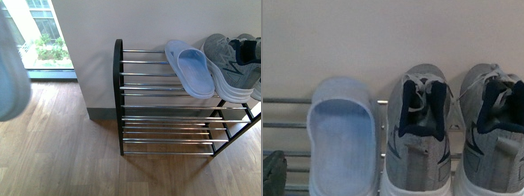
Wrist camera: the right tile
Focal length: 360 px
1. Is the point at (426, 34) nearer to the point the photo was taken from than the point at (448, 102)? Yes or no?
No
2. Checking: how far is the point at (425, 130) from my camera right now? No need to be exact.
328 mm
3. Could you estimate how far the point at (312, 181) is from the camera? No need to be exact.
405 mm
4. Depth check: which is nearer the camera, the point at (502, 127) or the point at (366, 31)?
The point at (502, 127)
